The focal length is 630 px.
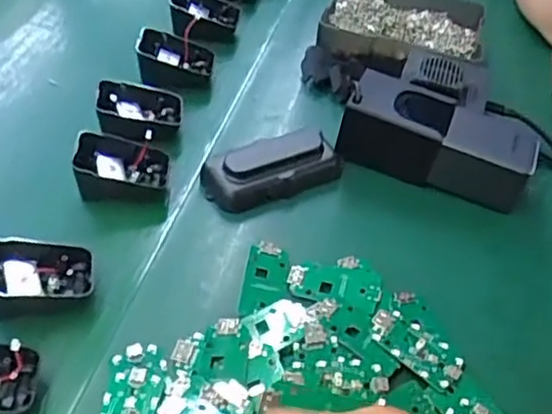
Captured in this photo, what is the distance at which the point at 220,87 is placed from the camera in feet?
2.03

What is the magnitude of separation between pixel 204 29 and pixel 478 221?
33.0 centimetres

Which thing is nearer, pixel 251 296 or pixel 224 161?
pixel 251 296

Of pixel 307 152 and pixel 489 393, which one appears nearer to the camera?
pixel 489 393

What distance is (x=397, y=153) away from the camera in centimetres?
51.0

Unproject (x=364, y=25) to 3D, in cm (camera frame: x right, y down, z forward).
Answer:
(9.4, -18.9, 65.3)

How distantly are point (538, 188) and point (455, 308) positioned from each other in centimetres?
16.3

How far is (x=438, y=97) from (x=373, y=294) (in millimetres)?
187

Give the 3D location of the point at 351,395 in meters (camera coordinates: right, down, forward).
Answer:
(0.046, 0.112, 0.373)

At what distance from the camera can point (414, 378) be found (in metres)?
0.39

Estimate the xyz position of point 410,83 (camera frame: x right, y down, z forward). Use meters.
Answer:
(0.114, -0.104, 0.524)

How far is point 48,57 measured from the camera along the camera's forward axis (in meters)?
0.62

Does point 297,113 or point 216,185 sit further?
point 297,113

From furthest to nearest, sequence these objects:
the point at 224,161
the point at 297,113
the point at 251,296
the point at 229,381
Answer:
the point at 297,113
the point at 224,161
the point at 251,296
the point at 229,381

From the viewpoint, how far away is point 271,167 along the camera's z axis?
1.592 ft

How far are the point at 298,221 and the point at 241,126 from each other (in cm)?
10.9

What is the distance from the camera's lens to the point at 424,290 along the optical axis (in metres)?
0.45

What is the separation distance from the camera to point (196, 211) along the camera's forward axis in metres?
0.49

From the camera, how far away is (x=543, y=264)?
48.0 centimetres

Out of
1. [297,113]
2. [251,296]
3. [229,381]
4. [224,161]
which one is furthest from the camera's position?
[297,113]

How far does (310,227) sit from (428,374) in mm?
141

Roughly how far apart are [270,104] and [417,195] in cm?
16.0

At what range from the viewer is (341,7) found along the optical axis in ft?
2.14
